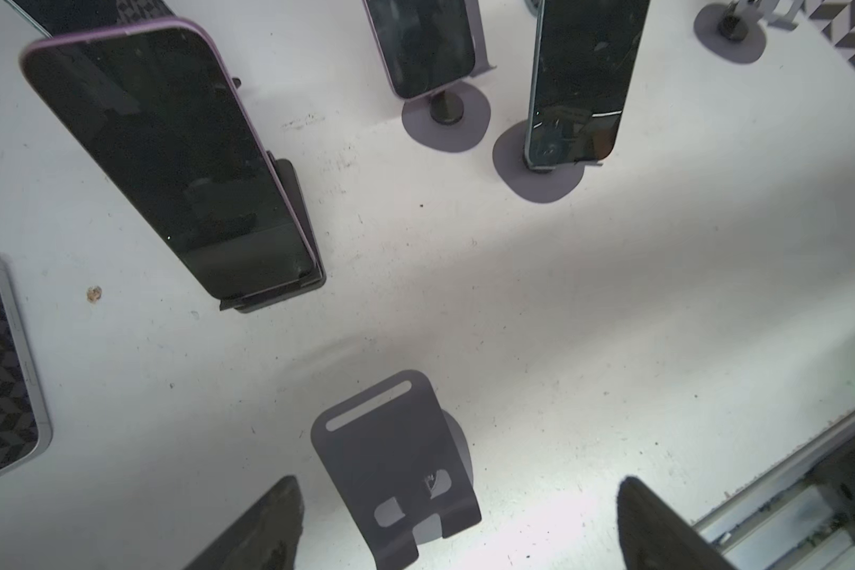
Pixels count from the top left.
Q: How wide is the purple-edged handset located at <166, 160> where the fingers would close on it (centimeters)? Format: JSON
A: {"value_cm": 7.8}
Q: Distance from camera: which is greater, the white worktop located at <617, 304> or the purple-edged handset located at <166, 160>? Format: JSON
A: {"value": "white worktop"}
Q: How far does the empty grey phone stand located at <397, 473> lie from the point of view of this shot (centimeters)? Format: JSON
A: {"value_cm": 17.7}
